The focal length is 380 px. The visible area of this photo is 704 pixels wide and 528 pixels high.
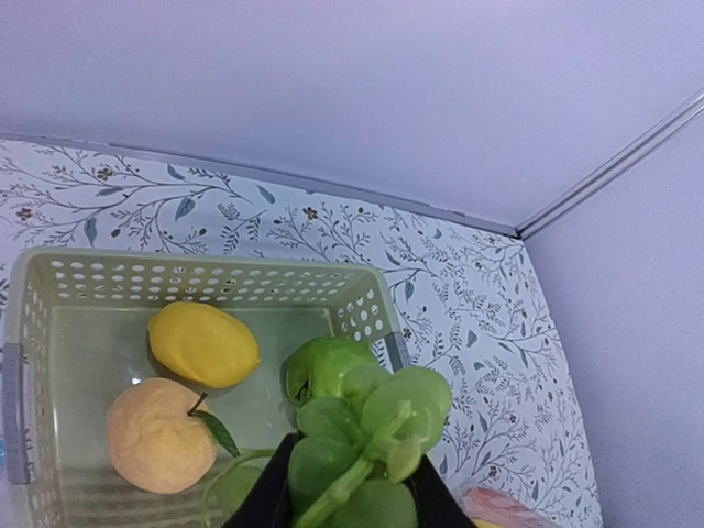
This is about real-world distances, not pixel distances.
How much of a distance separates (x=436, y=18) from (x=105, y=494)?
492 mm

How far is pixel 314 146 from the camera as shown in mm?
434

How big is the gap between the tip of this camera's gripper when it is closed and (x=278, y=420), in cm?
23.1

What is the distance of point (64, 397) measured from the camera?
0.212 m

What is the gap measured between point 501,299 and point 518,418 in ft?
0.638

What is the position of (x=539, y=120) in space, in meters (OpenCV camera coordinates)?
(0.273, -0.198, 0.464)

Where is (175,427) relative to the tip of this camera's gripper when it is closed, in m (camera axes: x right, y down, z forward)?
(-0.104, 0.049, 0.099)

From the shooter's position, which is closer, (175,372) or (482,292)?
(175,372)

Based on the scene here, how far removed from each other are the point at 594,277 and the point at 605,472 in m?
0.391

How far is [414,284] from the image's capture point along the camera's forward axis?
0.478 meters

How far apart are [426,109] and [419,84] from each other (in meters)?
0.042

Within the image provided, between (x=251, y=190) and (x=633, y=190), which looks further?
(x=633, y=190)

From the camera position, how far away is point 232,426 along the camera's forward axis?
0.906 ft

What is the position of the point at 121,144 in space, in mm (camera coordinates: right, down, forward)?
(-248, -125, 346)

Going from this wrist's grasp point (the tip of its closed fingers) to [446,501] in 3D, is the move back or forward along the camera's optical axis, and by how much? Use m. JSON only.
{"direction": "back", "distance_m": 0.032}

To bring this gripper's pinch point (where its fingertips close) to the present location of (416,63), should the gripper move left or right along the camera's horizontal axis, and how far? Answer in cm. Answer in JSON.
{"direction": "right", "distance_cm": 7.1}

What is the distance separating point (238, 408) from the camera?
0.286 metres

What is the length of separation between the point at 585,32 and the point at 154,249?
528 millimetres

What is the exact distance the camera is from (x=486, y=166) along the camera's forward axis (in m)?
0.546

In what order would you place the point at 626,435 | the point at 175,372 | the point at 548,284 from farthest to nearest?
the point at 548,284, the point at 626,435, the point at 175,372

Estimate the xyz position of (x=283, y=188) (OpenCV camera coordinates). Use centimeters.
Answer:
(-7.8, -8.4, 43.8)

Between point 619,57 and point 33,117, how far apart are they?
27.75 inches

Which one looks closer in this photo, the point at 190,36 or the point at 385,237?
the point at 190,36

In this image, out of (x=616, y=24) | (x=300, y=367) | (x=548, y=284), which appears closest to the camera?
(x=300, y=367)

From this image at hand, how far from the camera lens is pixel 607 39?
0.335 m

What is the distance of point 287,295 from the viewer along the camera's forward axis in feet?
1.090

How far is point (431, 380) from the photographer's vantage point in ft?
0.299
